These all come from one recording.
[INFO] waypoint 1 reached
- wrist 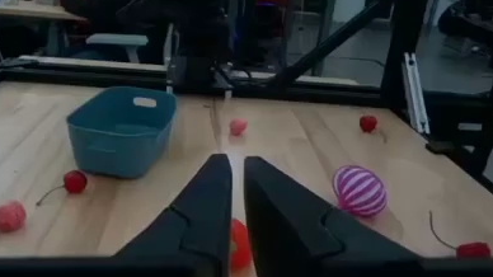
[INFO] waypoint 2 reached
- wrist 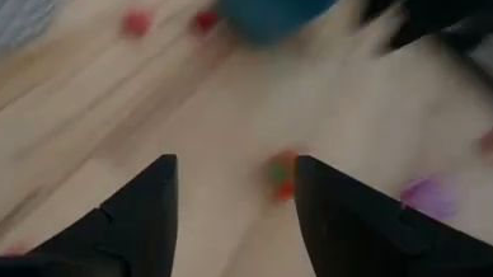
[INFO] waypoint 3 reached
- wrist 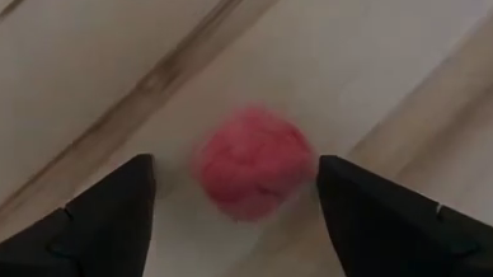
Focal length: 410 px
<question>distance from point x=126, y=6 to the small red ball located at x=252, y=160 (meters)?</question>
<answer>0.051 metres.</answer>
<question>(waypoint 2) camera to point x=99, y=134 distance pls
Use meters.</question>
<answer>0.320 metres.</answer>
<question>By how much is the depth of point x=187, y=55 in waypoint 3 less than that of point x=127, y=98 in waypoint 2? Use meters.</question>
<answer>0.246 metres.</answer>
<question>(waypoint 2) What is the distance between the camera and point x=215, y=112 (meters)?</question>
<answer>0.394 metres.</answer>
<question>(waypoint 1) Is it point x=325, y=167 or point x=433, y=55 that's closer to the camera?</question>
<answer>Point x=325, y=167.</answer>
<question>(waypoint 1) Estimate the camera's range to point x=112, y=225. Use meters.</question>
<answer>0.385 metres.</answer>
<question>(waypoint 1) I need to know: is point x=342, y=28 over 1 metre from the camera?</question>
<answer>No.</answer>
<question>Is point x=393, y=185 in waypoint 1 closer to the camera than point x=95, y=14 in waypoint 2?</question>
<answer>No.</answer>
